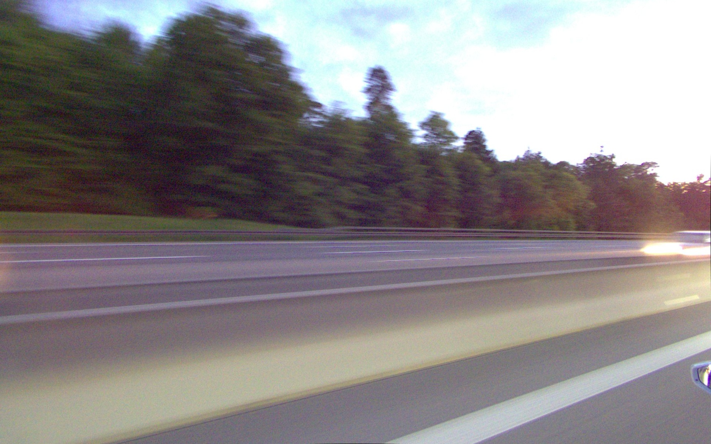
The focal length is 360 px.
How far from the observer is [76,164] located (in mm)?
32709

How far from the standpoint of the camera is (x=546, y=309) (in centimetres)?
507

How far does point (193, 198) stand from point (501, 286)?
3226cm

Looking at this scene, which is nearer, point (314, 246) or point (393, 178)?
point (314, 246)

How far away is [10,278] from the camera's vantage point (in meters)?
8.74

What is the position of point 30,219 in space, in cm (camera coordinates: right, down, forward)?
(-2147, -34, 2386)

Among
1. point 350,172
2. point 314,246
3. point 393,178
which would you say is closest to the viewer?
point 314,246

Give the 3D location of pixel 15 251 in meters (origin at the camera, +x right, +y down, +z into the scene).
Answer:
(-14.12, 1.05, 15.02)

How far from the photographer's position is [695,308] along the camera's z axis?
6831 mm

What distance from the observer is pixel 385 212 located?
146ft

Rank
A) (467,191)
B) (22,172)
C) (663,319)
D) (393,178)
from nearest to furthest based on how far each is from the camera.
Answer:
(663,319) < (22,172) < (393,178) < (467,191)

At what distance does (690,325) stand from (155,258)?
14795 mm

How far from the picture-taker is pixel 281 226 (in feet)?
107

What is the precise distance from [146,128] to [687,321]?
36.2 meters

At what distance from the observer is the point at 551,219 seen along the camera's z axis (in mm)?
65780

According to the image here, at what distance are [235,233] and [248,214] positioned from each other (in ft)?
28.9

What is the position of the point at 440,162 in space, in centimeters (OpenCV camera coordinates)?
(1166, -842, 5174)

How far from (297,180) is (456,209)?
24.5 meters

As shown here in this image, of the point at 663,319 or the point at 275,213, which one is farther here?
the point at 275,213

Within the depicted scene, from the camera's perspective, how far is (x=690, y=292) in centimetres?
738

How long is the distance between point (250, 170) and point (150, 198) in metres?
8.85

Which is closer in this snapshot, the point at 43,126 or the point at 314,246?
the point at 314,246

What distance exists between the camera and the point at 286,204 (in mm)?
35659
